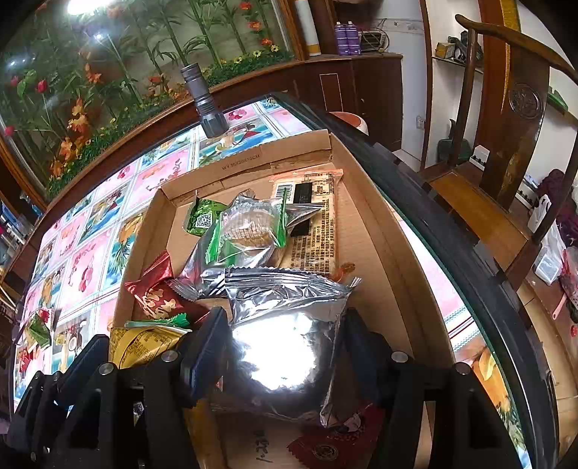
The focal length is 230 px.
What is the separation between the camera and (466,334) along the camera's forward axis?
107 mm

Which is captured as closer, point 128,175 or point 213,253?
point 213,253

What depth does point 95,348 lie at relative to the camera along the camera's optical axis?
0.285ft

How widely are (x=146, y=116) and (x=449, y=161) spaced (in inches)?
53.74

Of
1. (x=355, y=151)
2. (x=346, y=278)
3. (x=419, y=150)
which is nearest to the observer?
(x=346, y=278)

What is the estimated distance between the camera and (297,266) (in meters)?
0.142

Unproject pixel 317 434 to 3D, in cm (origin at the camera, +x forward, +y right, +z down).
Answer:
(8.7, 1.6, 10.6)

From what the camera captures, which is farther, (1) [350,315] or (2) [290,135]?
(2) [290,135]

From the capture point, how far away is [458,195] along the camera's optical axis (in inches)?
20.29

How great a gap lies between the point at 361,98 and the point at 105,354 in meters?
1.457

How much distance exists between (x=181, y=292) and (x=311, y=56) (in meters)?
1.445

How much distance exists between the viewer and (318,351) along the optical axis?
0.094 metres

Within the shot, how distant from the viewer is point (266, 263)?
0.418ft

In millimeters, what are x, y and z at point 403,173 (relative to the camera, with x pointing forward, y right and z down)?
(217, 121, -66)

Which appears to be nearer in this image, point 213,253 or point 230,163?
point 213,253

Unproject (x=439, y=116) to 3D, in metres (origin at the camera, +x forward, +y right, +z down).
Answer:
(0.860, 0.750, -0.606)

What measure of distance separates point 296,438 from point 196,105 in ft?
1.532

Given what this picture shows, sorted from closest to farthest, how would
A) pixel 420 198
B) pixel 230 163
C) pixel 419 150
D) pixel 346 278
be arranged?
1. pixel 346 278
2. pixel 420 198
3. pixel 230 163
4. pixel 419 150

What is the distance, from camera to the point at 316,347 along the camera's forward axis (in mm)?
95

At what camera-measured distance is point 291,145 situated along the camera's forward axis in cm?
22.9

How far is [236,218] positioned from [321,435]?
130 mm

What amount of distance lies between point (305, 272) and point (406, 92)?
5.184 feet

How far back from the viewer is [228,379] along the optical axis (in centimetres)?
9.0
